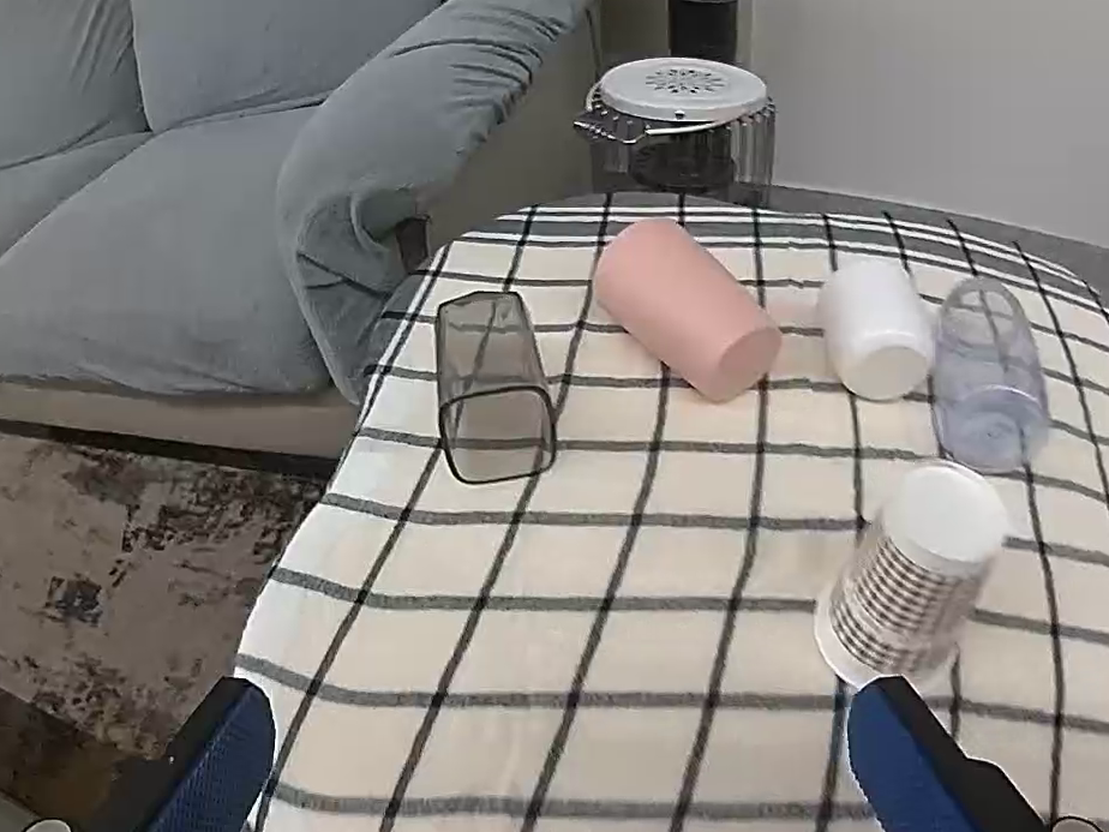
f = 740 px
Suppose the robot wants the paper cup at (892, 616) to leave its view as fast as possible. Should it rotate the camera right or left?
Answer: Left
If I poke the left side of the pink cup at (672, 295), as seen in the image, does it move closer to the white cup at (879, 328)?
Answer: Yes
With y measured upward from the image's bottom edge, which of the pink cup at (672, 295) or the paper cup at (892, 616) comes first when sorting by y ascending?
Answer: The paper cup
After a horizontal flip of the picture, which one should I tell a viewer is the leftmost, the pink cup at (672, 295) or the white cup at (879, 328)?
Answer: The white cup
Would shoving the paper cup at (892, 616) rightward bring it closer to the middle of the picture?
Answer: No
